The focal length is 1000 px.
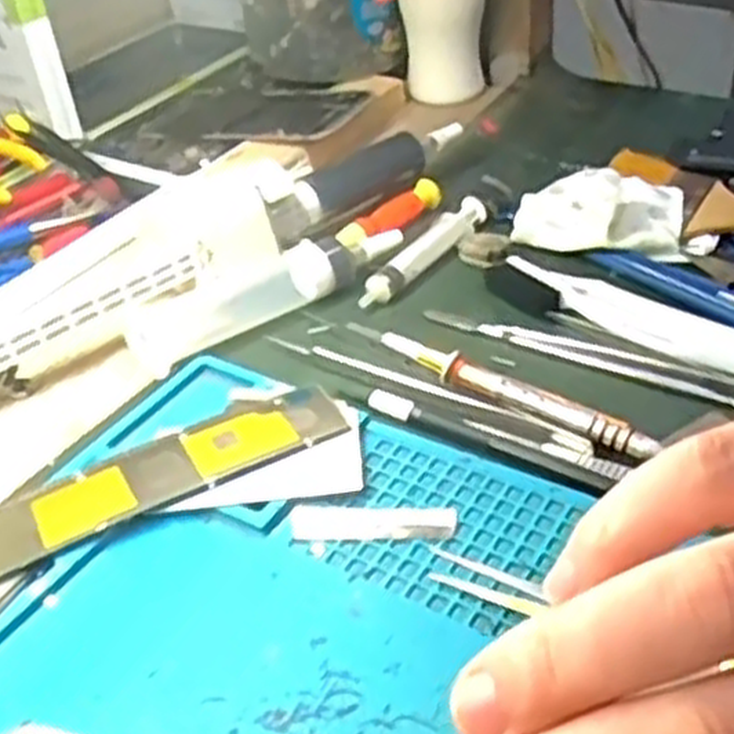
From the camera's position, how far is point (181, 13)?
30.12 inches

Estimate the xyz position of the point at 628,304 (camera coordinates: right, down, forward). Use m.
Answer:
(0.115, -0.028, 0.434)

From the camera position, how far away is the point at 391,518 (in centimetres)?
35.6

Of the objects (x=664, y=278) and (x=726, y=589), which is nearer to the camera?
(x=726, y=589)

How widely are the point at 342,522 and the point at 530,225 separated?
212mm

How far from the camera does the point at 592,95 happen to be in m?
0.623

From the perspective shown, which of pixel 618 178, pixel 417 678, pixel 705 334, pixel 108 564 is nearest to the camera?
pixel 417 678

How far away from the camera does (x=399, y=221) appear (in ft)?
1.730

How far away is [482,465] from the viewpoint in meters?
0.372

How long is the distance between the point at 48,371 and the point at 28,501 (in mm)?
90

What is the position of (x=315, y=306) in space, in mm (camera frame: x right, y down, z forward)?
(-24, -28, 461)

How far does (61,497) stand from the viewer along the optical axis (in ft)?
1.219

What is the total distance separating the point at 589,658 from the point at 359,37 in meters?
0.538

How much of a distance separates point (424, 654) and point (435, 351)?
151mm

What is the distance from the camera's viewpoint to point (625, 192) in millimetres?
490

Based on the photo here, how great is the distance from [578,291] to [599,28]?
0.239 metres

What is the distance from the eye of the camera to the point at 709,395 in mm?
389

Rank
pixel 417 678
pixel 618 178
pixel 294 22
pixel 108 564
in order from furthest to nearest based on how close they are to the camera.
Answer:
pixel 294 22 → pixel 618 178 → pixel 108 564 → pixel 417 678

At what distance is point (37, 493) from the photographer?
1.235ft

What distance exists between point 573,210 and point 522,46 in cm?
19.2

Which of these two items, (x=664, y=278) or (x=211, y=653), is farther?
(x=664, y=278)

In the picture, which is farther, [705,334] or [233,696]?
[705,334]

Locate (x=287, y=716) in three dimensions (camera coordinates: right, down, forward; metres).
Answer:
(-0.023, 0.103, 0.298)
